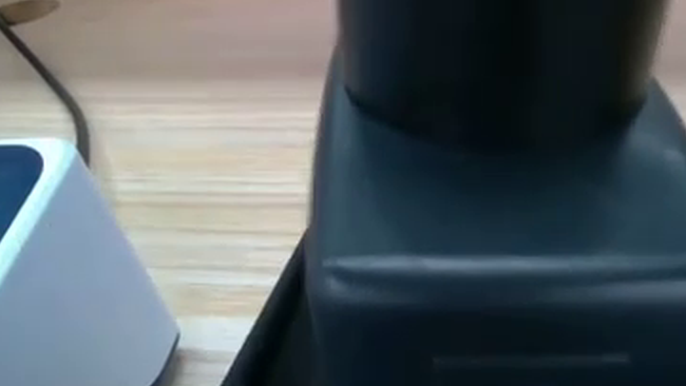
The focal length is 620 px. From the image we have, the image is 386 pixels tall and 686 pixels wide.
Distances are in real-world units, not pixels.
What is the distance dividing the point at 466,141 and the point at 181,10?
1.224ft

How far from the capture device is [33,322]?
12.1cm

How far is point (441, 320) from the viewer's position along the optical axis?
5.1cm

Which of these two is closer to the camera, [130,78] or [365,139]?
[365,139]

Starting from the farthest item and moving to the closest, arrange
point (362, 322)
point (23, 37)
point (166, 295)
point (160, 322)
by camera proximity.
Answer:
point (23, 37) → point (166, 295) → point (160, 322) → point (362, 322)

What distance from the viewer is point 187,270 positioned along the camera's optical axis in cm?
20.9

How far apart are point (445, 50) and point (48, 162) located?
0.347ft

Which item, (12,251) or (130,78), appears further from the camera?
(130,78)

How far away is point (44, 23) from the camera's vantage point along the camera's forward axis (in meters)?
0.412

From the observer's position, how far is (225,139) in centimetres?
27.3

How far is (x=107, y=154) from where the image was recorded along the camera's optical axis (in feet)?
0.910

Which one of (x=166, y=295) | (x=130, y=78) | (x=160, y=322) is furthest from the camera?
(x=130, y=78)

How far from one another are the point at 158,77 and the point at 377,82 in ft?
0.944

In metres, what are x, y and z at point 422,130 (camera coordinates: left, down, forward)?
(-0.008, -0.006, 0.061)

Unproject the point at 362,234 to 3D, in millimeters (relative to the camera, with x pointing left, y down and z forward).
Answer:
(-2, 4, 54)

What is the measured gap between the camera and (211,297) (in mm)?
197

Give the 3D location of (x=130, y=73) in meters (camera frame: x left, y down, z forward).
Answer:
(0.107, -0.060, 0.338)

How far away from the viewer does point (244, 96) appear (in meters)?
0.302

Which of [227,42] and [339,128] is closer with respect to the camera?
[339,128]

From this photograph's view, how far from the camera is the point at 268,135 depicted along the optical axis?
0.269 meters

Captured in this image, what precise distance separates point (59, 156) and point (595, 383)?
4.66 inches

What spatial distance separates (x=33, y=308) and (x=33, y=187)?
0.080 feet
